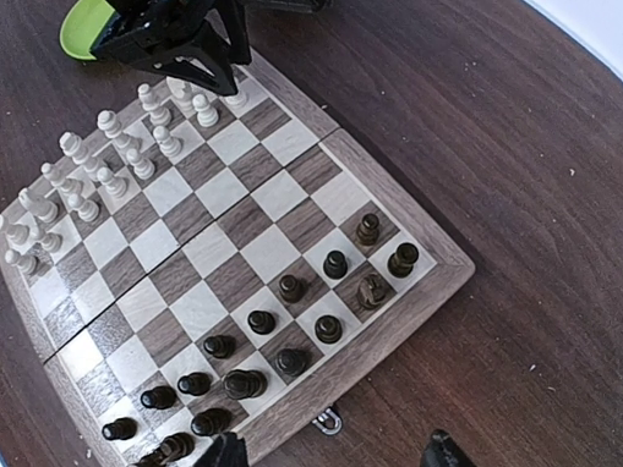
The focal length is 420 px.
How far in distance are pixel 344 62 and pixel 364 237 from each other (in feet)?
0.60

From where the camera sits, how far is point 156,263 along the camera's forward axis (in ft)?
0.90

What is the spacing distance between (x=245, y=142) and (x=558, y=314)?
0.892 ft

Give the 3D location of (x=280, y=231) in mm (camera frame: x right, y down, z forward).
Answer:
(-20, -1, 279)

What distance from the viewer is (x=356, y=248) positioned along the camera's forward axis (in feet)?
0.89

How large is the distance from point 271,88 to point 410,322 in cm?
20.7

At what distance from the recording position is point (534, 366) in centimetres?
26.2

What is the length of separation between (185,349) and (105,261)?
0.09 m

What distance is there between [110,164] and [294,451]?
257mm

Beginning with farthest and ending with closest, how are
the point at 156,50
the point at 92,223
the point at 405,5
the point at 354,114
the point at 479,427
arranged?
the point at 405,5, the point at 354,114, the point at 92,223, the point at 479,427, the point at 156,50

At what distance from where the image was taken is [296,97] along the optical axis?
31.5 centimetres

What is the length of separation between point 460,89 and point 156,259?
291 mm

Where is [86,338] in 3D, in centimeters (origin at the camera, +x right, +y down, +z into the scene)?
(-16.0, 7.4, 25.9)

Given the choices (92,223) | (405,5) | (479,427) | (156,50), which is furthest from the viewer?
(405,5)

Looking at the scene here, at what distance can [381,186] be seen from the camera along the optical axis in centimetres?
28.5

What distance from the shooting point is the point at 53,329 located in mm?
262

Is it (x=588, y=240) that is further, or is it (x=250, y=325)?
(x=588, y=240)

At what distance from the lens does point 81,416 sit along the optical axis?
0.24 metres

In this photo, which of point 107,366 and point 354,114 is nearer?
point 107,366

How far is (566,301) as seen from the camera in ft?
0.91

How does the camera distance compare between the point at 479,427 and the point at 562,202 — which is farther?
the point at 562,202

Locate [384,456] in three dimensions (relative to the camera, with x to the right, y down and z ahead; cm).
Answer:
(4.8, 15.1, 25.0)

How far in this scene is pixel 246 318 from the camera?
0.26 m
